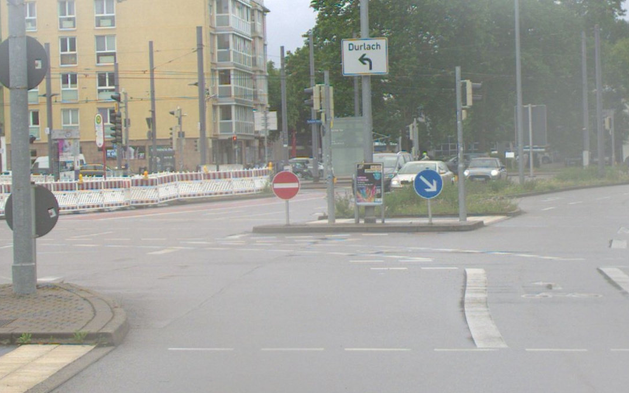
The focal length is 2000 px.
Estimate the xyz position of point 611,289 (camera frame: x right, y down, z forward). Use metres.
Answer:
(3.39, 1.05, 22.87)

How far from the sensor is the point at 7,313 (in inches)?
724

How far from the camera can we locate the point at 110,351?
624 inches

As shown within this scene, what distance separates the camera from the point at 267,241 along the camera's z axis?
36.1m

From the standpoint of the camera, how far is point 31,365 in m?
14.7

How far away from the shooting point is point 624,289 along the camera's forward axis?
916 inches

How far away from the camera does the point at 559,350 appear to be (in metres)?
16.0

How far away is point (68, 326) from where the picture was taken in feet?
55.4

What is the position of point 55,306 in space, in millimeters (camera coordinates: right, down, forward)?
(-2460, 1036, 19032)

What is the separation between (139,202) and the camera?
2731 inches

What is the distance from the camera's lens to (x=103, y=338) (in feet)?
52.9
